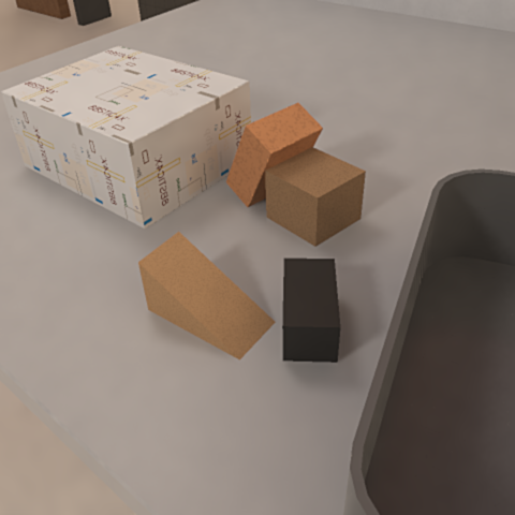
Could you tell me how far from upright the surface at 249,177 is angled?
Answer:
0 deg
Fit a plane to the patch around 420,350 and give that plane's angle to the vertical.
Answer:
90 deg
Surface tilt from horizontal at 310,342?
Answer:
90 deg
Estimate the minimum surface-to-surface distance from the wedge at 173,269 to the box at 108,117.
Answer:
8.1 cm
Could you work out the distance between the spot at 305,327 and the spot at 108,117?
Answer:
26.6 cm
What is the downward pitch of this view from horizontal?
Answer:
39 deg
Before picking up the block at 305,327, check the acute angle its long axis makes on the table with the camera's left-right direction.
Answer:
87 deg
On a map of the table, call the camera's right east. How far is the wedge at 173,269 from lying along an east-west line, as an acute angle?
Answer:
35 deg
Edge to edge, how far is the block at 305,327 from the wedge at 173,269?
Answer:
0.5 cm
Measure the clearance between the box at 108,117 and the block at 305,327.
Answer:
14.9 cm
